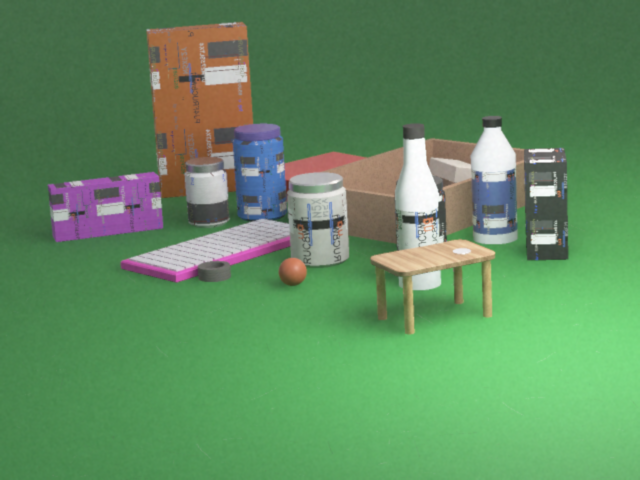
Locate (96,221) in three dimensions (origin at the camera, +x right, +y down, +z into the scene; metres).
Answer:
(-0.368, -0.030, 2.692)

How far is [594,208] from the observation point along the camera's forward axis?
2.700 meters

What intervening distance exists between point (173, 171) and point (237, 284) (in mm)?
593

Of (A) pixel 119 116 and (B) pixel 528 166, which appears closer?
(B) pixel 528 166

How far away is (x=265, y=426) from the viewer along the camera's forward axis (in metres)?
1.839

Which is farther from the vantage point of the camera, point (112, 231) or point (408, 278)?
point (112, 231)

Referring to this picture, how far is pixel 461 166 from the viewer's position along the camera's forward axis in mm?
2705

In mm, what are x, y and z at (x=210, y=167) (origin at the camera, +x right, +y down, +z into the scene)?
(-180, -119, 2689)

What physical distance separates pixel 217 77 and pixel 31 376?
3.242 ft

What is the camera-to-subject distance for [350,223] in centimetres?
261.2

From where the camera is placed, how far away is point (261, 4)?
567.4 cm

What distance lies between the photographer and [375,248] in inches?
99.85

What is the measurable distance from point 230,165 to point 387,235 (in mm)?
483

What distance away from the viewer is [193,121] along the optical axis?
2.916m

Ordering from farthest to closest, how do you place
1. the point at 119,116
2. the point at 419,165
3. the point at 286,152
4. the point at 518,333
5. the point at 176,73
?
1. the point at 119,116
2. the point at 286,152
3. the point at 176,73
4. the point at 419,165
5. the point at 518,333

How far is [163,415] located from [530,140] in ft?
5.039

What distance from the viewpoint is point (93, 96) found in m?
4.034
